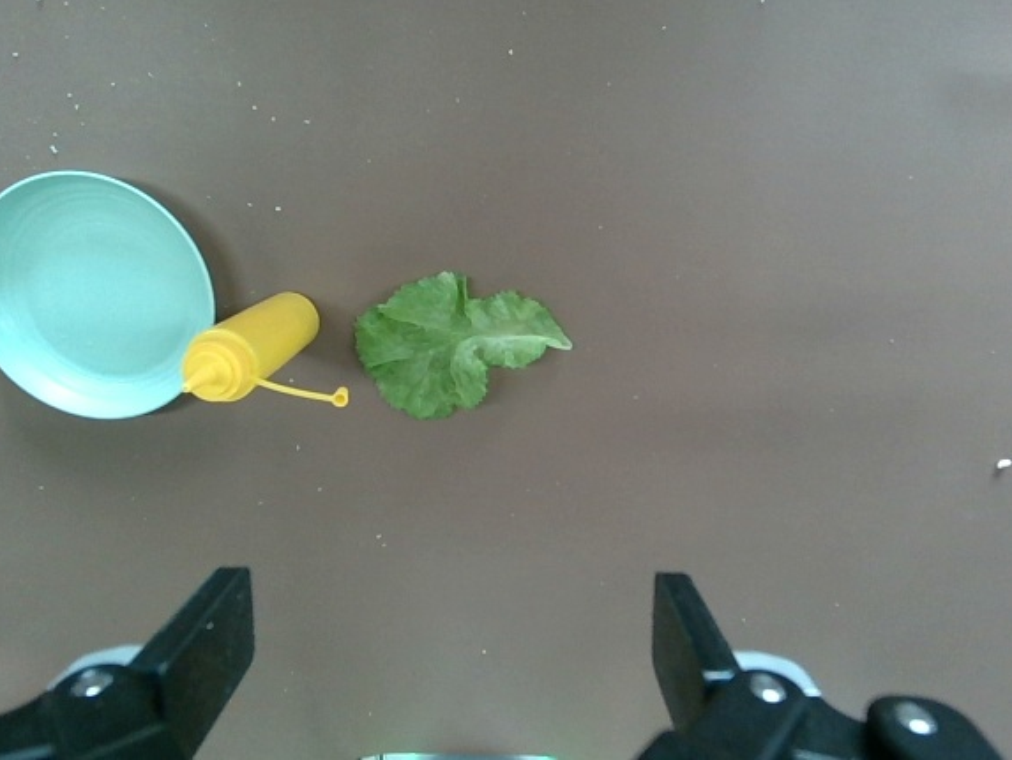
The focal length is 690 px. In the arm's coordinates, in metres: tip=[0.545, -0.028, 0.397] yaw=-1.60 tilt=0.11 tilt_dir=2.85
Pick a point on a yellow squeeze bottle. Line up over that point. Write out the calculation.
Yellow squeeze bottle: at (230, 361)
Going straight down, the gripper lands at: (499, 304)
Gap right in the picture ≈ -0.159 m
Gap up in the picture ≈ -0.010 m
Picture right, in the arm's axes = (cos(yaw), sin(yaw)) = (cos(-1.60), sin(-1.60)) = (-0.029, -1.000)
Picture up, in the arm's axes = (-sin(yaw), cos(yaw)) = (1.000, -0.029)
Move = gap right · picture right + gap up · picture up = -0.159 · (-0.029, -1.000) + (-0.010) · (1.000, -0.029) = (-0.005, 0.159) m
New position = tip + move = (0.545, -0.028) + (-0.005, 0.159) = (0.540, 0.131) m
Length of the move = √((-0.005)² + 0.159²) = 0.159 m
Lined up to begin with (within 0.02 m)? 0.159 ≥ 0.02, so no
